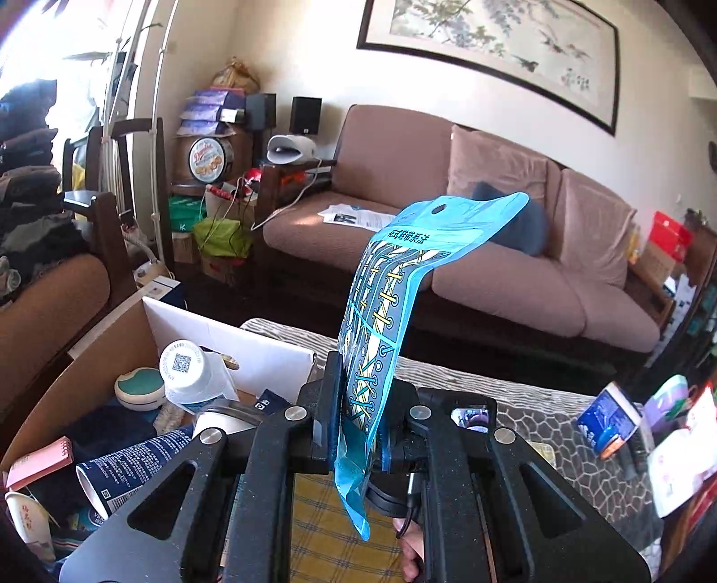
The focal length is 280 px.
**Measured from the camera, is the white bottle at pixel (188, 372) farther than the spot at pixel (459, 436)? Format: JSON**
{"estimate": true}

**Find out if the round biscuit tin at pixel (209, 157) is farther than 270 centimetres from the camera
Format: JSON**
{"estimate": false}

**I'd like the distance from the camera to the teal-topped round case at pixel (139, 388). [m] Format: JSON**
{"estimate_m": 0.234}

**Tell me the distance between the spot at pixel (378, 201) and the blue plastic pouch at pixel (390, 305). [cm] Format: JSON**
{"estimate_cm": 128.1}

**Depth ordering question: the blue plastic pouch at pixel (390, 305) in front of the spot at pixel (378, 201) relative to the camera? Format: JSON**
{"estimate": true}

